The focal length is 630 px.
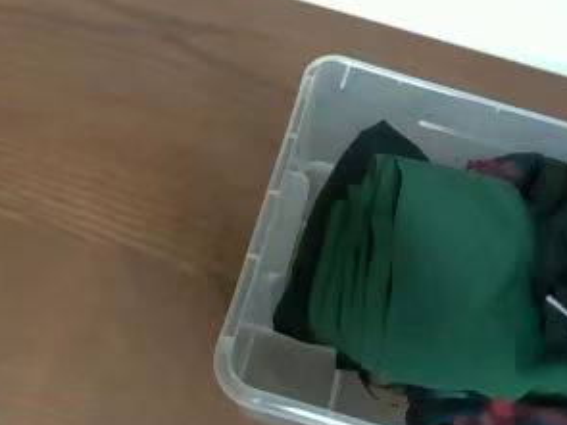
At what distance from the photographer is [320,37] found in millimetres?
689

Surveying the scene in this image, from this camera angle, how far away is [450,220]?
1.366 ft

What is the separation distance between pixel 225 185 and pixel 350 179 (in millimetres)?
142

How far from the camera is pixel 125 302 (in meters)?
0.521

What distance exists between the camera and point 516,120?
49.9 centimetres

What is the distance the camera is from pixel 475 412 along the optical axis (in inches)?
15.51

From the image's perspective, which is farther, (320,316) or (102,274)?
(102,274)

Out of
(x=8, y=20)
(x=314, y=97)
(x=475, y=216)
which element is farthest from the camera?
(x=8, y=20)

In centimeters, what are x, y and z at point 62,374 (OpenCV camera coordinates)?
(-17.2, 12.5, 48.7)

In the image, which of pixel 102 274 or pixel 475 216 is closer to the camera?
pixel 475 216

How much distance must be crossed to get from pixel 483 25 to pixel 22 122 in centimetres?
49.4

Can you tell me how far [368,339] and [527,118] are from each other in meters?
0.229

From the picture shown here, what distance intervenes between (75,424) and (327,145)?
29.6 centimetres

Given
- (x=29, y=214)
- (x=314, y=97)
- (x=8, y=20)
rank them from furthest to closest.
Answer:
1. (x=8, y=20)
2. (x=29, y=214)
3. (x=314, y=97)

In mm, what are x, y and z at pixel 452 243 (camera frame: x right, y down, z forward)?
(109, 20, 408)

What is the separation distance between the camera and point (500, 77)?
2.282 feet

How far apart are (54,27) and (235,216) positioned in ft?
0.951

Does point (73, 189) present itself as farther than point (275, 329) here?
Yes

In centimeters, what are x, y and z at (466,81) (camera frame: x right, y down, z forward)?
(20.1, -14.5, 68.5)

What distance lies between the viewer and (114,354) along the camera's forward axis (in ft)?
1.638

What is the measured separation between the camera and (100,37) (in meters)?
0.648

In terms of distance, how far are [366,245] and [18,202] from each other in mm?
318

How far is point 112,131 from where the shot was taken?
59.5 cm
